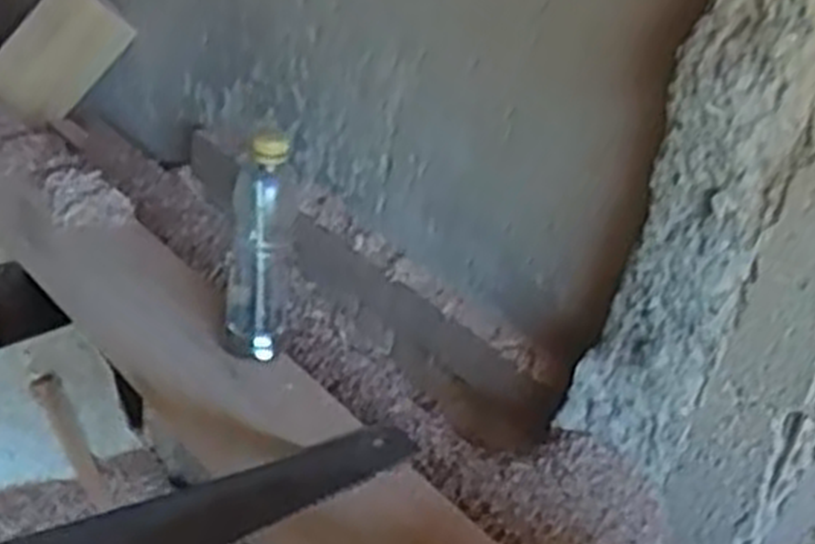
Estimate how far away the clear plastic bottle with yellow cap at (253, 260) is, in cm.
86.3
